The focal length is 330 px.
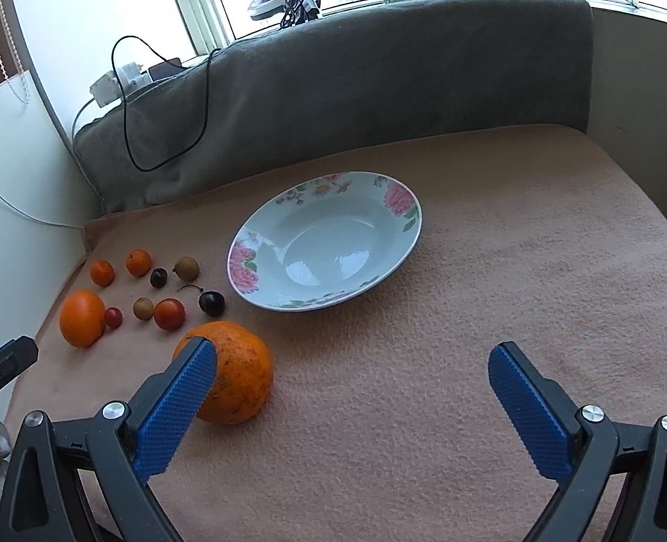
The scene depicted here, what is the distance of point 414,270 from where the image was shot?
0.26 m

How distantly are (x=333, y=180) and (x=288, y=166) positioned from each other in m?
0.11

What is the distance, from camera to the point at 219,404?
0.602 ft

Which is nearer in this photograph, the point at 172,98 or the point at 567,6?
the point at 567,6

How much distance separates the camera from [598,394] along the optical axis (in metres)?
0.14

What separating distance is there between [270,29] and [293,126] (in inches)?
34.63

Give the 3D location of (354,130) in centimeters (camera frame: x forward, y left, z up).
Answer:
(38.1, -2.5, 17.4)

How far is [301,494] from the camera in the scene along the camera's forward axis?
0.16m

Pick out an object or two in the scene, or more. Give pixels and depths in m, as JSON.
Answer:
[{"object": "pink-covered desk", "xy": [455, 285], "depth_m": 0.236}, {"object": "flowered plate", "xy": [404, 211], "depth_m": 0.278}]

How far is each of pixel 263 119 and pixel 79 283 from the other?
0.41 meters

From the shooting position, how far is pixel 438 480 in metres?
0.15

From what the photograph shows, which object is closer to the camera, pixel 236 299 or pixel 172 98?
pixel 236 299

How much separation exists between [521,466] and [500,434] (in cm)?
2.4

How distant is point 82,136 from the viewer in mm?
425

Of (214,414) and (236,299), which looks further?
(236,299)

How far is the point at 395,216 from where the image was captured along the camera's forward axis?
286 millimetres

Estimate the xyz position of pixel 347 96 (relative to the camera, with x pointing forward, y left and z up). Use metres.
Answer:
(0.345, -0.015, 0.203)

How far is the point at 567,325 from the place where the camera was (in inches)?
7.01
